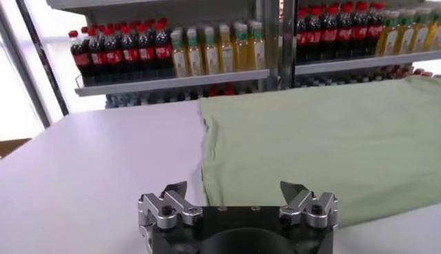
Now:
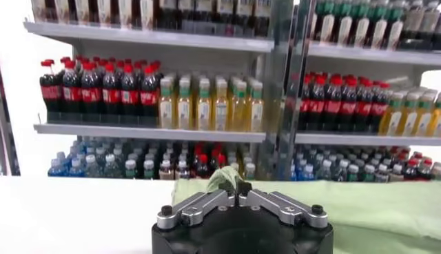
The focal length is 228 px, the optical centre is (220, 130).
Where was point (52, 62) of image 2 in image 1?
[76, 33]
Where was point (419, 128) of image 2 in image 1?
[416, 43]
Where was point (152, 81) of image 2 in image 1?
[163, 36]
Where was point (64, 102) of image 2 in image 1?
[94, 66]
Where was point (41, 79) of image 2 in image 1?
[72, 49]
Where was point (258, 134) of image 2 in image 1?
[262, 70]
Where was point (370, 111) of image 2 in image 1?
[366, 34]
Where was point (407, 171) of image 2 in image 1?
hidden
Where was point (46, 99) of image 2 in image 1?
[79, 66]
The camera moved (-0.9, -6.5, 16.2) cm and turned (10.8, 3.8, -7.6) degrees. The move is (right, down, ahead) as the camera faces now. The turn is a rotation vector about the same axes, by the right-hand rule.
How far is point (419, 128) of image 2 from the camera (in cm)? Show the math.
In image 1: (416, 43)
Lens distortion: small
With the camera's turn undone = (416, 43) rotated by (-10.8, -3.8, 7.6) degrees = (390, 115)
Parallax in x = 390 - 419 = -29 px
Pixels from centre = 390 - 220 = 170 px
Depth = (focal length * move right - pixels from centre * move ahead) / parallax = (228 * (-0.9) - 170 * 16.2) / (-29) = (-205.2 - 2754) / (-29) = -2959.2 / (-29) = 102.0 cm
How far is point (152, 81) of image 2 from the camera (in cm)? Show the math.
In image 1: (163, 36)
Lens distortion: small
With the camera's turn undone = (163, 36) rotated by (-10.8, -3.8, 7.6) degrees = (160, 75)
Parallax in x = 160 - 152 = 8 px, too small to triangulate
Depth ≈ 88.0 cm
